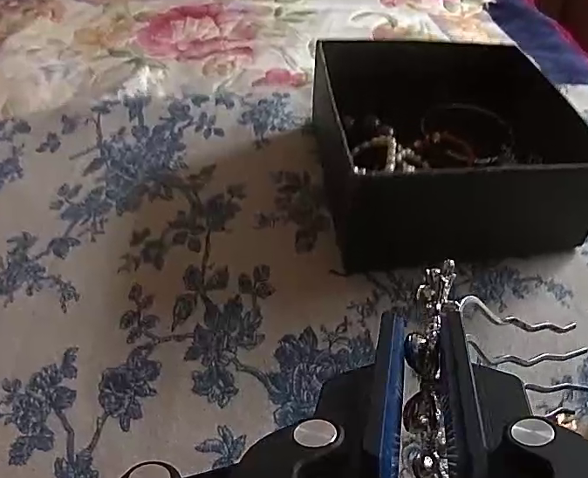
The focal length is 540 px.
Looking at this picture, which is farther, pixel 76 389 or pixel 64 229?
pixel 64 229

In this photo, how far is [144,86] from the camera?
0.879 m

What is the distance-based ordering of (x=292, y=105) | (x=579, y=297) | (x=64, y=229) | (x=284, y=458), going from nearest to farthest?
(x=284, y=458) < (x=579, y=297) < (x=64, y=229) < (x=292, y=105)

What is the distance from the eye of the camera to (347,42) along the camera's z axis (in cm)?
28.8

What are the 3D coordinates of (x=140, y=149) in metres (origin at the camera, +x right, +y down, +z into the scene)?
(-0.093, -0.051, 0.309)

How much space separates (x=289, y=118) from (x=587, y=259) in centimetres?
19.6

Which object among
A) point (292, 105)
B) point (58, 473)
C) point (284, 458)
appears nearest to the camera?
point (284, 458)

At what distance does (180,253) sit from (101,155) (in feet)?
0.324

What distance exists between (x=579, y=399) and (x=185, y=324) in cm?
16.6

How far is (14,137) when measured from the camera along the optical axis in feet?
1.056

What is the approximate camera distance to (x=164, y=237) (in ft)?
0.850

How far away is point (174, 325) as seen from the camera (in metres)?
0.223

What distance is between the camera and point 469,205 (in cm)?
21.7

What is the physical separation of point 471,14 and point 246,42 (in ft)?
1.925

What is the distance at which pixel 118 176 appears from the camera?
293 millimetres

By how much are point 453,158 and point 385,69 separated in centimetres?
6.7

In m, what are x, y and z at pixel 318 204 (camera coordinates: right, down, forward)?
(0.013, -0.018, 0.276)

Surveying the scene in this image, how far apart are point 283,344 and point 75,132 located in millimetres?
203

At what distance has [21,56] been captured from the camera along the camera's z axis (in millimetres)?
948

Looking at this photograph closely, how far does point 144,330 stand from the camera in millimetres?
221

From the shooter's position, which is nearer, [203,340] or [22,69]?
[203,340]

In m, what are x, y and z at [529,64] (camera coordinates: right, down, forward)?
(0.136, -0.103, 0.281)
